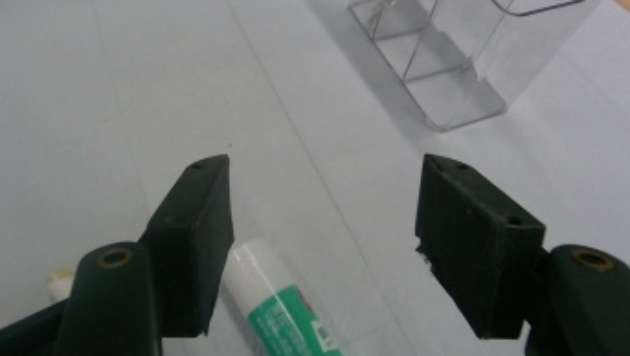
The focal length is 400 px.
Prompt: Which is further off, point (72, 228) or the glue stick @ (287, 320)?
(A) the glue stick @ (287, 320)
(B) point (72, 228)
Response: B

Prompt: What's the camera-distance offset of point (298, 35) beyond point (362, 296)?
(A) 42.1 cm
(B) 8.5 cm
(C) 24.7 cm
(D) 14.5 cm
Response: B

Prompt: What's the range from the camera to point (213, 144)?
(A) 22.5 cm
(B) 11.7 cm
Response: A

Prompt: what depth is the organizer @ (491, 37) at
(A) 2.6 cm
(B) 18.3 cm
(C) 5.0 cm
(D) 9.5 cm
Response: B

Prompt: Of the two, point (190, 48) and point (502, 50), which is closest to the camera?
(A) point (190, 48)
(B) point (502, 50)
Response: B

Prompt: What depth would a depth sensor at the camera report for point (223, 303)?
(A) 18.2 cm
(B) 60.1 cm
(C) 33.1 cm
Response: A

